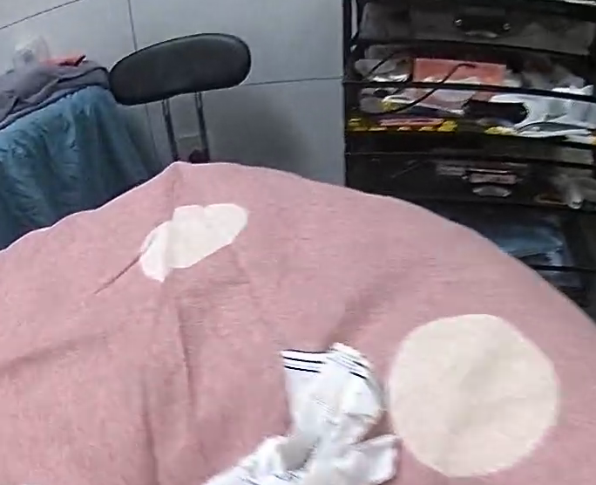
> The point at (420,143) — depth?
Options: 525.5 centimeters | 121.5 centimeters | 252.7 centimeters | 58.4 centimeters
58.4 centimeters
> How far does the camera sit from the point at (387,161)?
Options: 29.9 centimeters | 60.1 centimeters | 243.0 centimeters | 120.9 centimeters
60.1 centimeters
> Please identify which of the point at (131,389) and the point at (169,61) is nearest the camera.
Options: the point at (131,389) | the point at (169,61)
the point at (131,389)
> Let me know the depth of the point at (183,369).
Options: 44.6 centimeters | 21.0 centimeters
21.0 centimeters
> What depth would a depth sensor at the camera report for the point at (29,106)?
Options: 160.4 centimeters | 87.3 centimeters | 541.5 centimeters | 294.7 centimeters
87.3 centimeters
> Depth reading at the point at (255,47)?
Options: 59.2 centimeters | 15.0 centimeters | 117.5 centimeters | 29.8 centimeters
117.5 centimeters
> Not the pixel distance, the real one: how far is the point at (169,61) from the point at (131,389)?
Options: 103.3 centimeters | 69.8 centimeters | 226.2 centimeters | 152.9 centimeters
103.3 centimeters
